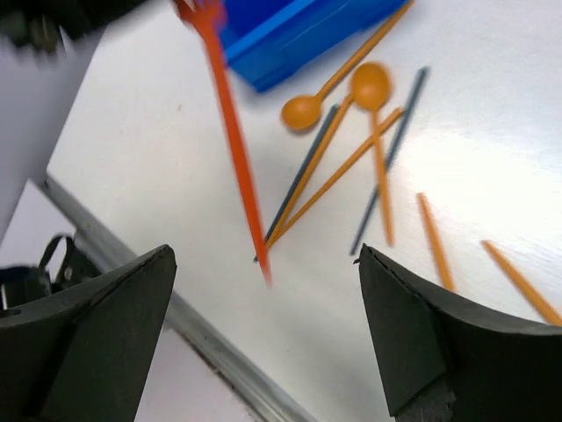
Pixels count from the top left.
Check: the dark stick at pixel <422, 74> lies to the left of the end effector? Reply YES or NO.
NO
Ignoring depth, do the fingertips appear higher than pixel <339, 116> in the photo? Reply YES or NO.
NO
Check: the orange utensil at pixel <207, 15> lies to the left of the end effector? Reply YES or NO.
YES
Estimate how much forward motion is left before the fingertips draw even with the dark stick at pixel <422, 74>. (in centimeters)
22.6 centimeters
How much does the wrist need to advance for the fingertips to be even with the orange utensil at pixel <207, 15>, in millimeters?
111 millimeters
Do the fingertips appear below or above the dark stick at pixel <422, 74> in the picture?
below
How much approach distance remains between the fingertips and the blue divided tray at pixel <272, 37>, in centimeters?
24.7 centimeters
